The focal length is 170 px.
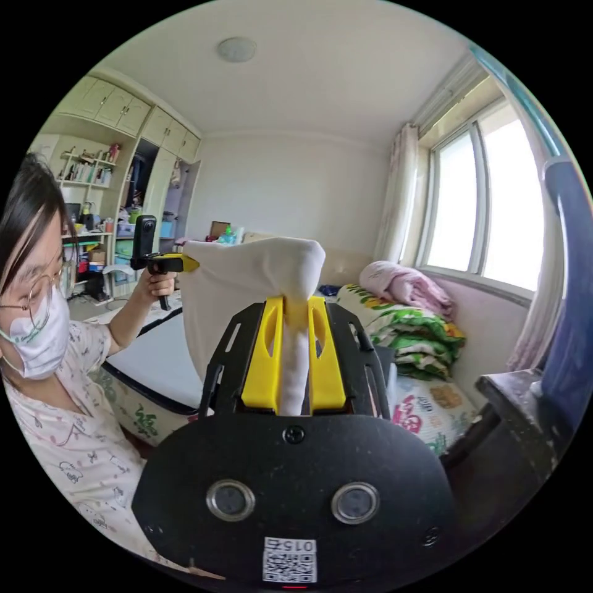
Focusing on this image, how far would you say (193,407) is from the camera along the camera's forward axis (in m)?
0.445

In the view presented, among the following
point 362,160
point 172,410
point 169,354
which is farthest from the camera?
point 362,160

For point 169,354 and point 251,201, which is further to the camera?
point 251,201

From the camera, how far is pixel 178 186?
2.633m

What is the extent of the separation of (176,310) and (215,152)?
342.4 centimetres

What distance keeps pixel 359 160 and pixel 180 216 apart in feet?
11.768

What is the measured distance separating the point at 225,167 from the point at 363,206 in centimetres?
265.1

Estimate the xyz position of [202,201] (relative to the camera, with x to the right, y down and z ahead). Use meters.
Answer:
(-1.816, -1.903, 2.786)

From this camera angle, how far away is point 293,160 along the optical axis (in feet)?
8.183

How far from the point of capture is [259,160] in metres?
2.539

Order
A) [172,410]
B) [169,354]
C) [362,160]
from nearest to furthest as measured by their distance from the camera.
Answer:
[172,410], [169,354], [362,160]

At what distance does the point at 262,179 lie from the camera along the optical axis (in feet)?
8.634

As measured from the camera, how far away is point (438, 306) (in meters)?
0.892

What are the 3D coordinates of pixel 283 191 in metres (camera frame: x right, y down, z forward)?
(-0.219, -1.859, 2.664)

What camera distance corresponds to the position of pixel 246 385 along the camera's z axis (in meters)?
0.064

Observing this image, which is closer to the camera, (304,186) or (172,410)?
(172,410)

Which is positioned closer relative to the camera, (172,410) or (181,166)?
(172,410)

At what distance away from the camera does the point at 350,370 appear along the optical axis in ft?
0.226

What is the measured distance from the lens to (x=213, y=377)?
0.218ft

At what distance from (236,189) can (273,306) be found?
346.7 cm

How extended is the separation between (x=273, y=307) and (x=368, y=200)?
3190 millimetres

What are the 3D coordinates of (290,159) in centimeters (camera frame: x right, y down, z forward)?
(-11.5, -247.4, 249.8)

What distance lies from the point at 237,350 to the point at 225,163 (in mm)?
3870
